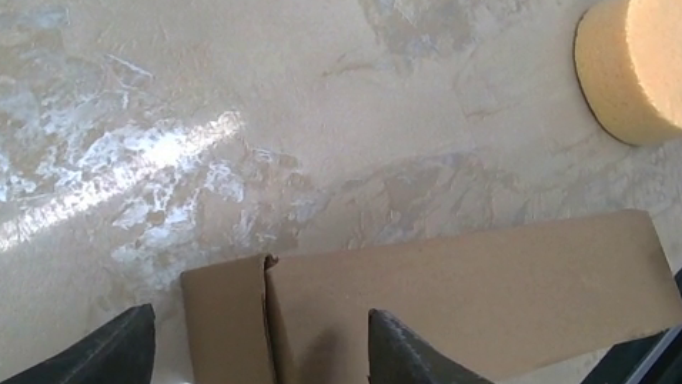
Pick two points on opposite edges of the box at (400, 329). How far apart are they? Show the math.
Real size ≈ 20.4 cm
Edge pixels: (191, 358), (678, 293)
Size in pixels = √((678 - 191)² + (358 - 293)²) = 491 px
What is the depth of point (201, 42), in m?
0.262
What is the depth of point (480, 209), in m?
0.322
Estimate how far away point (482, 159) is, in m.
0.328
